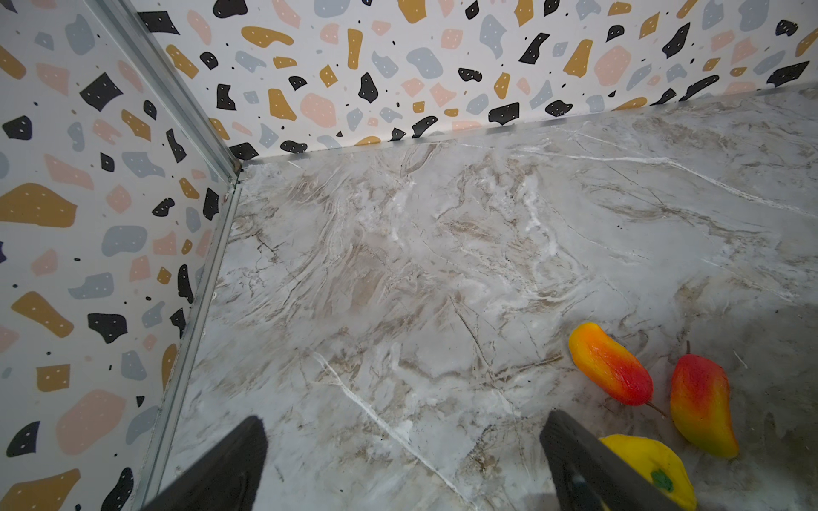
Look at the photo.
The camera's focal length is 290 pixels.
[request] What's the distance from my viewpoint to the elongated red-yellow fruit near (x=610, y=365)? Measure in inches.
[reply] 10.7
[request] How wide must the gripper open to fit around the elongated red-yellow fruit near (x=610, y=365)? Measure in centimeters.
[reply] 4.3
